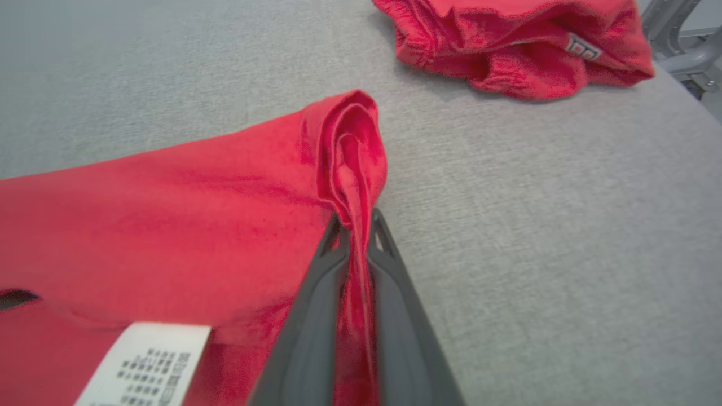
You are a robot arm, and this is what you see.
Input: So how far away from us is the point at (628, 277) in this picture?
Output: 11.4 cm.
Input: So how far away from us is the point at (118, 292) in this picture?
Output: 10.0 cm.
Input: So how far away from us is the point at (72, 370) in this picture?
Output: 9.3 cm.
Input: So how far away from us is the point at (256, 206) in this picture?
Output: 12.2 cm.
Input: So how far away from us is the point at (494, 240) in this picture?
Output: 12.4 cm.
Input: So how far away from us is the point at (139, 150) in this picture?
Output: 15.6 cm.
